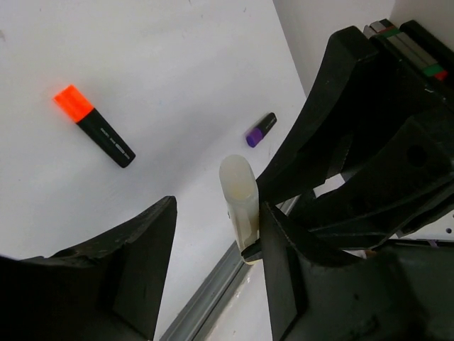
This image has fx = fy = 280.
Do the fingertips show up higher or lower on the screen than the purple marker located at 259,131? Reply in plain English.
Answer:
In the camera image, the fingertips appear lower than the purple marker located at 259,131.
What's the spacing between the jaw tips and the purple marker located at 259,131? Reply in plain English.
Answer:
The purple marker located at 259,131 lies roughly 39.6 centimetres from the fingertips.
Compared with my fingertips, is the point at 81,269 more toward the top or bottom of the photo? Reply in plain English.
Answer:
The point at 81,269 is closer to the bottom edge than the fingertips.
